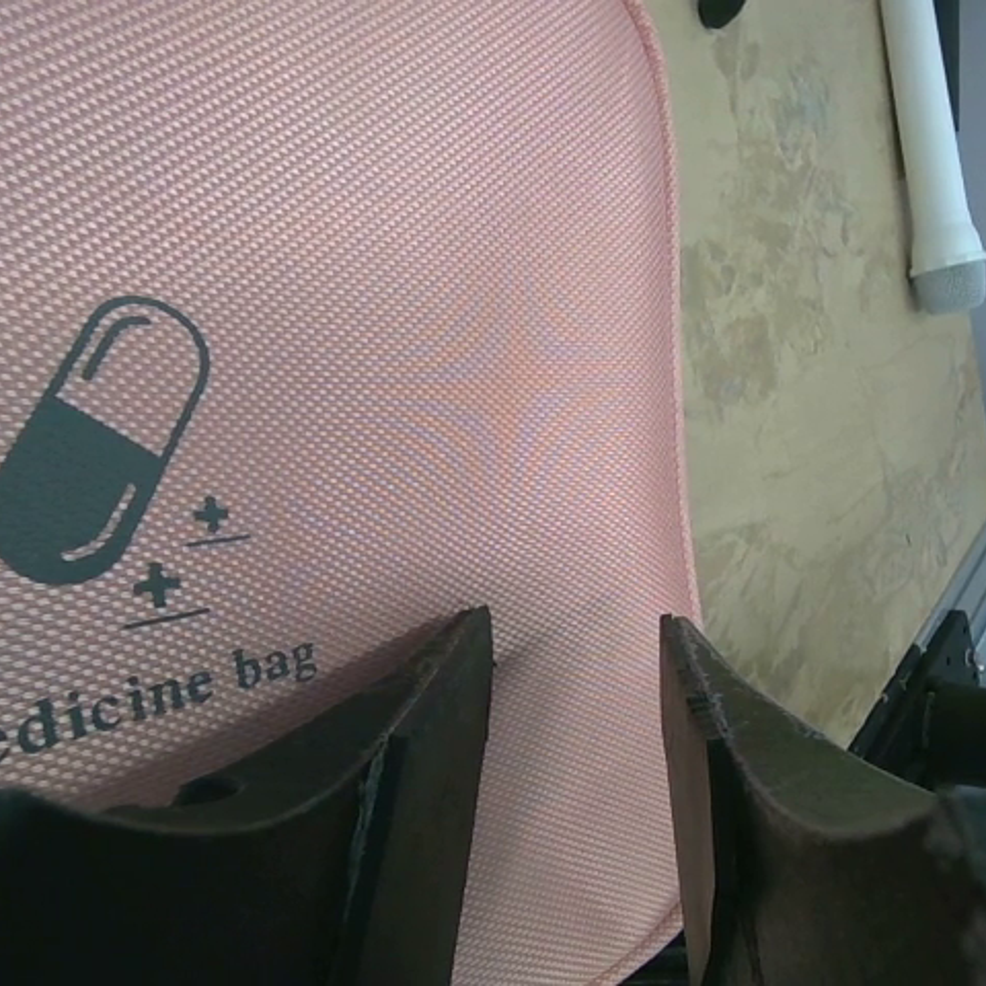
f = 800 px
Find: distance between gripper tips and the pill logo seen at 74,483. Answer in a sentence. Measured at the fingertips, my distance to the pill logo seen at 74,483 is 8.2 cm.
